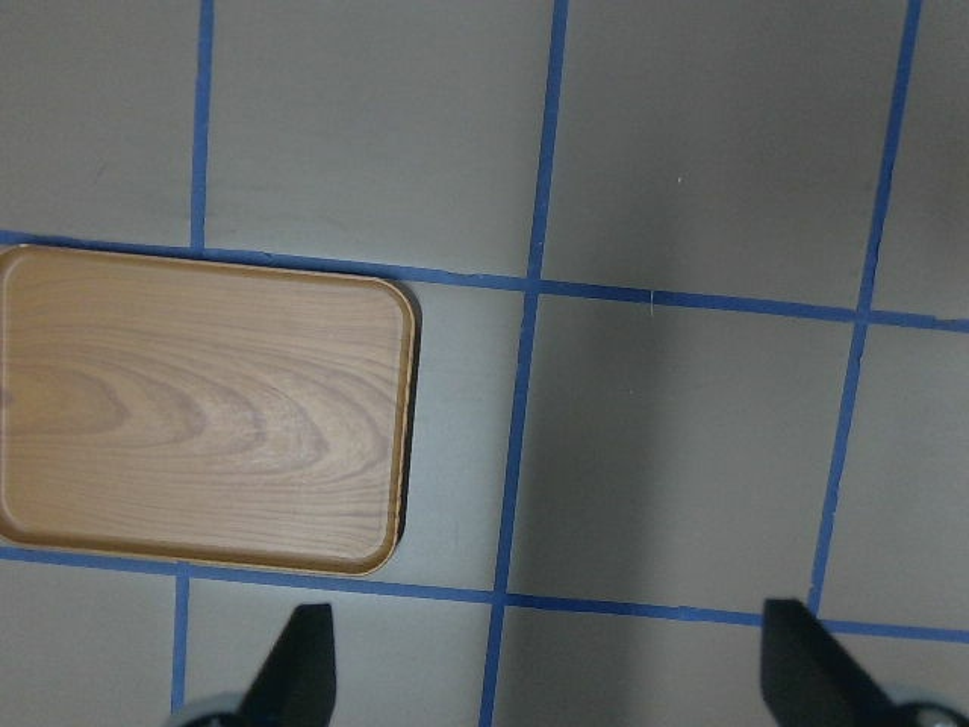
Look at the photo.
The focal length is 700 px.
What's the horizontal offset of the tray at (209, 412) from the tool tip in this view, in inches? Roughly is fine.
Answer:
Left by 9 inches.
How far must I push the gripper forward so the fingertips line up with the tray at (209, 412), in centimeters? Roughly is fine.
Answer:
Around 36 centimeters.
